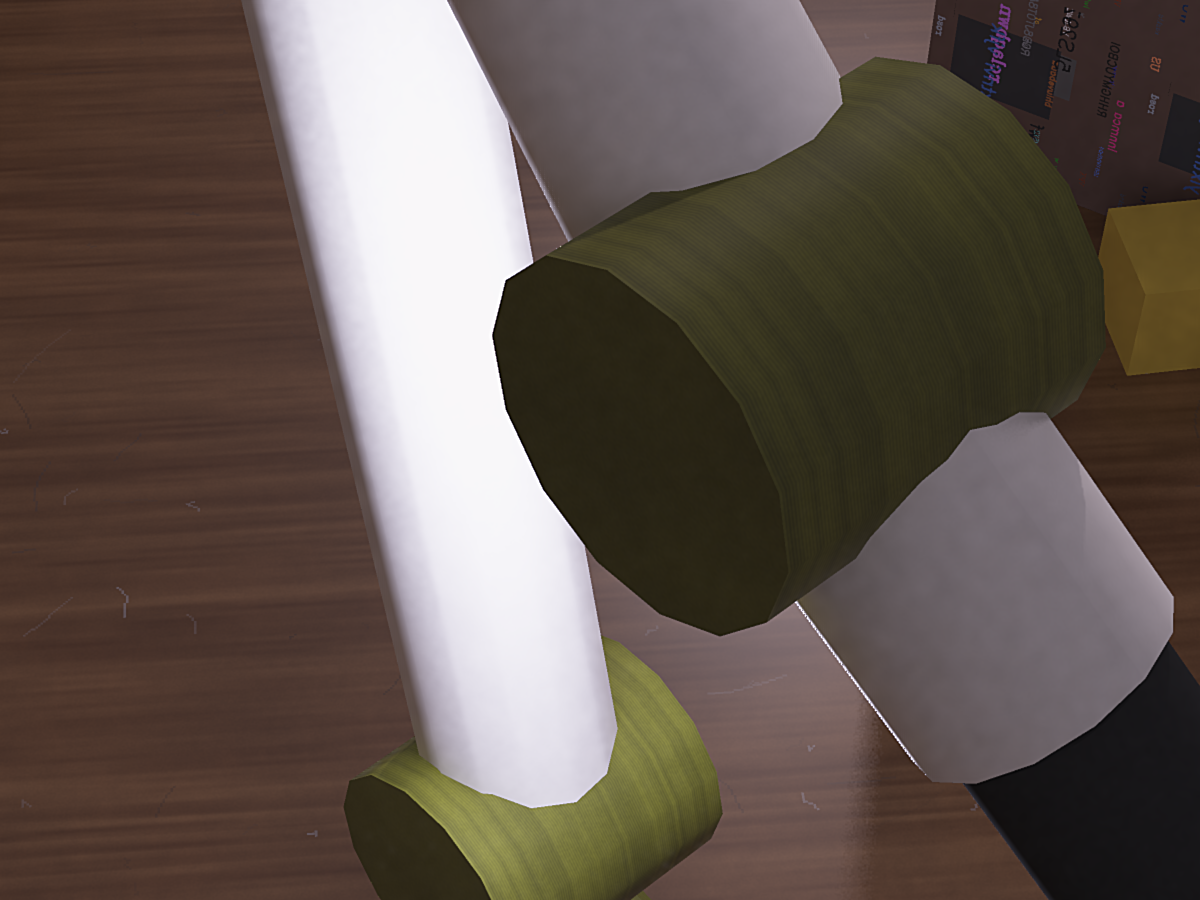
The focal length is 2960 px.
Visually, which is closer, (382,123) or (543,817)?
(382,123)

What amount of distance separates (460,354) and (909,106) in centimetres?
20.1

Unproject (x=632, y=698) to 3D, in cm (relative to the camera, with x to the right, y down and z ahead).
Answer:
(0.8, 6.1, 72.5)

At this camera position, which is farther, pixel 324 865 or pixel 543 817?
pixel 324 865

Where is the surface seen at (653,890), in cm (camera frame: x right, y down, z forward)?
(1.5, 12.7, 85.3)

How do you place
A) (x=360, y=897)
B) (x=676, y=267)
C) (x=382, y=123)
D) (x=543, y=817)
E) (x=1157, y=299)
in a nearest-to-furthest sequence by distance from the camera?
(x=676, y=267)
(x=382, y=123)
(x=543, y=817)
(x=360, y=897)
(x=1157, y=299)

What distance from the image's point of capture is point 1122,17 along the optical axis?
0.995m

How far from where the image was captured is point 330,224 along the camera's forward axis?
0.613m

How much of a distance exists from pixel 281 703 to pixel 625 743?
0.204 metres

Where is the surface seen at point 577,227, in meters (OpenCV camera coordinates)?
(-0.003, -0.034, 0.454)

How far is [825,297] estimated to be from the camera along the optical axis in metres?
0.423

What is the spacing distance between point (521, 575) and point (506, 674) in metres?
0.027

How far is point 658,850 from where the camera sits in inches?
28.65

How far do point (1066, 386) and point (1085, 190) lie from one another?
1.998 ft

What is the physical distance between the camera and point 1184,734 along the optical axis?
46.4cm

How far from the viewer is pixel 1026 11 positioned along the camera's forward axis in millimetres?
1014

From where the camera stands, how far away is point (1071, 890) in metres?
0.473

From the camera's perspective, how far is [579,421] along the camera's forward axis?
1.469ft

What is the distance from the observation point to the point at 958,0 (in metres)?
1.026

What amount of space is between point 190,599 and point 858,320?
53.0 cm

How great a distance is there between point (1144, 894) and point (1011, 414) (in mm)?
82

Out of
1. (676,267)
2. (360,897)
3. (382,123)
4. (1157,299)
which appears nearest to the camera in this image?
(676,267)

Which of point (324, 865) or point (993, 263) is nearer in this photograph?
point (993, 263)
